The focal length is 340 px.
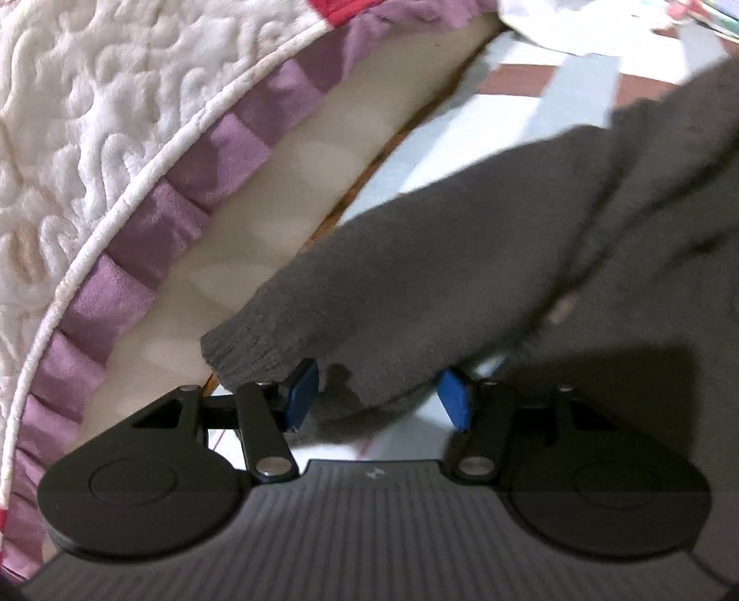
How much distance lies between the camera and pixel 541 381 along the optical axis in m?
0.117

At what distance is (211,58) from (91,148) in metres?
0.090

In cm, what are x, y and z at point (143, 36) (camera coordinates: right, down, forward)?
(-13.4, -14.6, 12.6)

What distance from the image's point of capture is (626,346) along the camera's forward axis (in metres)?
0.105

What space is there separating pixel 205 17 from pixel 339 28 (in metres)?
0.093

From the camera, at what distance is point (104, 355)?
0.170m

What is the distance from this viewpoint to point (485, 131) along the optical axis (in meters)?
0.244

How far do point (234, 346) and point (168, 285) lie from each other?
7.2cm

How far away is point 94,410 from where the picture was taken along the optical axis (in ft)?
0.573

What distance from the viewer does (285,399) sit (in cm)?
10.4

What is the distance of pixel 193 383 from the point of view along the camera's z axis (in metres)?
0.232

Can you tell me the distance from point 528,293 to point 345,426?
0.111 metres

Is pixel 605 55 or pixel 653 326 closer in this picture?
pixel 653 326

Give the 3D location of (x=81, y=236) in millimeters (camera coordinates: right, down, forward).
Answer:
(-168, -29, 144)

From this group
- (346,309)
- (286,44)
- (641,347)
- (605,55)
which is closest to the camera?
(641,347)

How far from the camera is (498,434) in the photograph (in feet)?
0.239

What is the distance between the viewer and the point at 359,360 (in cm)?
14.1

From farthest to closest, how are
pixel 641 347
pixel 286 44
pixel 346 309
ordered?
pixel 286 44 > pixel 346 309 > pixel 641 347

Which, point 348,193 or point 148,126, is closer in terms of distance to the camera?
point 148,126

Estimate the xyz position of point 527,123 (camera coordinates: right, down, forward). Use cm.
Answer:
(12.0, -12.7, 22.7)

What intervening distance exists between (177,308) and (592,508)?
24.0 cm

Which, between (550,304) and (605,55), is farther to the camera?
(605,55)

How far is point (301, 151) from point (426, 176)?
9.3 centimetres
